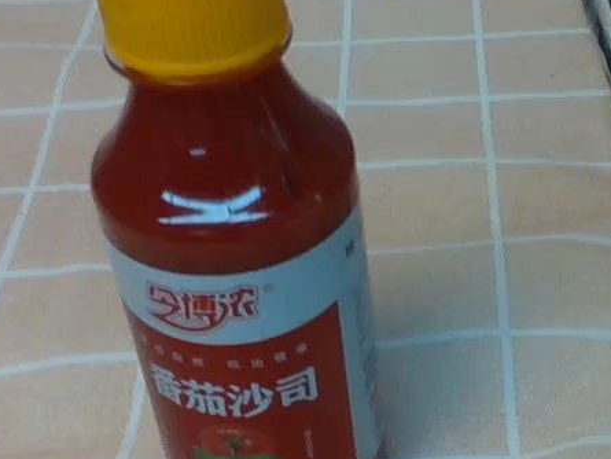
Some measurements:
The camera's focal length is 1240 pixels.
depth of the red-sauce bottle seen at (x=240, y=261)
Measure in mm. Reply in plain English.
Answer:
The depth is 224 millimetres.
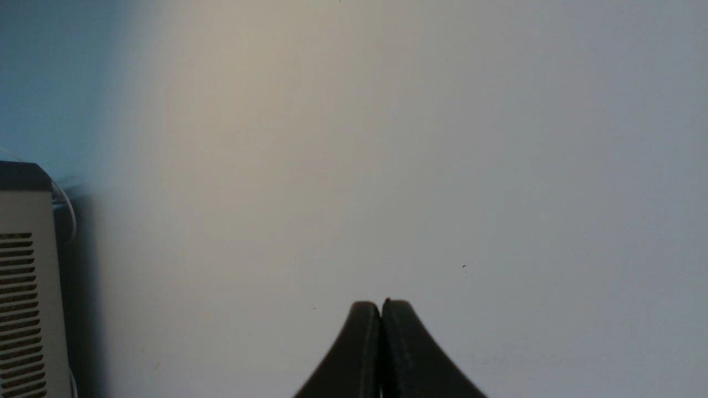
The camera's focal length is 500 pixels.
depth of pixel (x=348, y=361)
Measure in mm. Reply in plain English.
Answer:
The depth is 85 millimetres.
